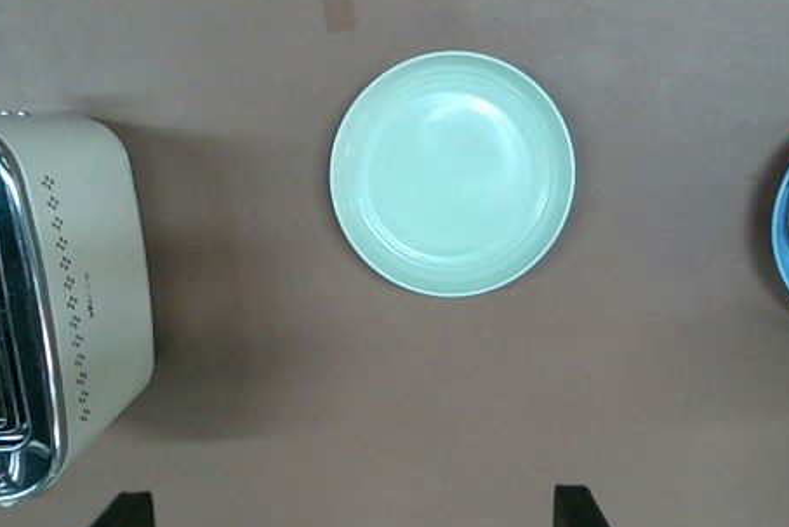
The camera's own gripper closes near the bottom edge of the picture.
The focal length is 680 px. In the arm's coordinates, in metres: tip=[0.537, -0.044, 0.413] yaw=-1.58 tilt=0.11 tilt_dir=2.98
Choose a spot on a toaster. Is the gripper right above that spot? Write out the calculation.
Toaster: pixel (0, 209)
Spot straight below the gripper: (397, 224)
Gap right in the picture ≈ -0.228 m
Gap up in the picture ≈ 0.043 m
Picture right, in the arm's axes = (cos(yaw), sin(yaw)) = (cos(-1.58), sin(-1.58)) = (-0.009, -1.000)
Picture up, in the arm's axes = (-sin(yaw), cos(yaw)) = (1.000, -0.009)
Move = gap right * picture right + gap up * picture up = -0.228 * (-0.009, -1.000) + 0.043 * (1.000, -0.009) = (0.045, 0.228) m
Target = tip + move = (0.537, -0.044) + (0.045, 0.228) = (0.582, 0.184) m
Distance to move = sqrt(0.045^2 + 0.228^2) = 0.232 m
Lined up (within 0.02 m)? 0.232 >= 0.02, so no
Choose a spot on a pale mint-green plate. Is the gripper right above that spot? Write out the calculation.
Pale mint-green plate: pixel (452, 160)
Spot straight below the gripper: (397, 224)
Gap right in the picture ≈ 0.048 m
Gap up in the picture ≈ 0.052 m
Picture right, in the arm's axes = (cos(yaw), sin(yaw)) = (cos(-1.58), sin(-1.58)) = (-0.009, -1.000)
Picture up, in the arm's axes = (-sin(yaw), cos(yaw)) = (1.000, -0.009)
Move = gap right * picture right + gap up * picture up = 0.048 * (-0.009, -1.000) + 0.052 * (1.000, -0.009) = (0.052, -0.048) m
Target = tip + move = (0.537, -0.044) + (0.052, -0.048) = (0.589, -0.092) m
Distance to move = sqrt(0.052^2 + (-0.048)^2) = 0.071 m
Lined up (within 0.02 m)? 0.071 >= 0.02, so no
